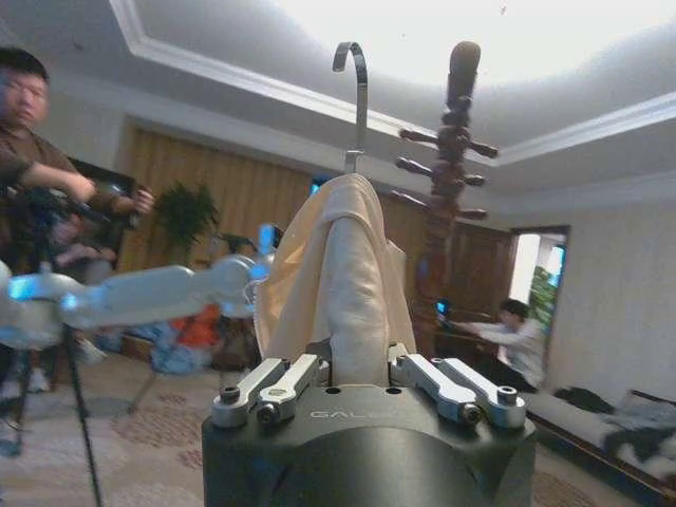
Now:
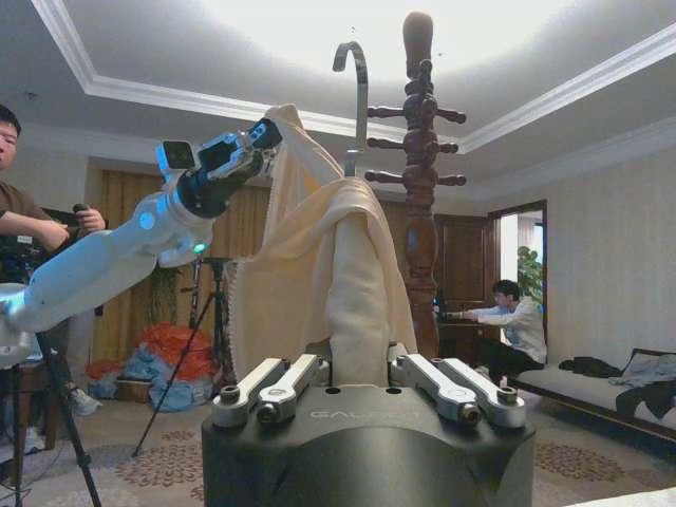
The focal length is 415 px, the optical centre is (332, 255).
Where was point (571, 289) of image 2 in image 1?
[580, 319]
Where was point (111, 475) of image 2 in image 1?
[105, 427]
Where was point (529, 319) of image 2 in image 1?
[532, 342]
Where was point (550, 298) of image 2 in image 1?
[557, 323]
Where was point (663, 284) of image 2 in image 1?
[674, 331]
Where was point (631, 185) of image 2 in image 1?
[660, 225]
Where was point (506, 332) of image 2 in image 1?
[506, 351]
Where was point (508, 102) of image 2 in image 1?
[549, 123]
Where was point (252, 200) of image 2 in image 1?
[278, 179]
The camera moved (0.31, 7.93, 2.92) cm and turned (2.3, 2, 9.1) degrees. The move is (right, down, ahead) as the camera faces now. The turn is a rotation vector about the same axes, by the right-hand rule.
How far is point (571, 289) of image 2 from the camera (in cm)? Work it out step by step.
Match in image 1: (580, 319)
Lens distortion: small
Without the rotation = (580, 319) rotated by (-2.3, -2, -9.1) degrees = (570, 296)
Parallax in y = 296 - 289 = 7 px, too small to triangulate
Depth ≈ 415.5 cm
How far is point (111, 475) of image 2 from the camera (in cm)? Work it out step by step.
Match in image 1: (105, 427)
Lens distortion: small
Without the rotation = (105, 427) rotated by (-2.3, -2, -9.1) degrees = (114, 487)
Parallax in y = 487 - 475 = 12 px
Pixels from centre = 487 - 255 = 232 px
Depth = (focal length · move down - pixels from centre · move ahead) / parallax = (415 · 7.93 - 232 · 2.92) / 12 = (3290.95 - 677.44) / 12 = 2613.51 / 12 = 217.8 cm
